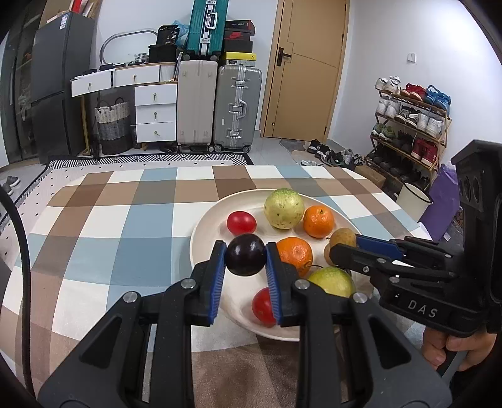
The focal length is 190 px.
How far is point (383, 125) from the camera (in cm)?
124.8
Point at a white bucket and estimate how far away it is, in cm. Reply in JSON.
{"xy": [410, 204], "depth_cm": 84.5}
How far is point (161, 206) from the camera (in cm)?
24.7
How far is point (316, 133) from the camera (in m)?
2.206
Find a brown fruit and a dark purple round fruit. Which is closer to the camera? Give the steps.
Brown fruit: pixel (344, 235), depth ~ 15.2 cm
Dark purple round fruit: pixel (244, 255), depth ~ 10.6 cm
Depths: 10.6 < 15.2
Closer to the camera: dark purple round fruit
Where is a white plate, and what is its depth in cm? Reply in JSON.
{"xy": [239, 291], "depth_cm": 16.0}
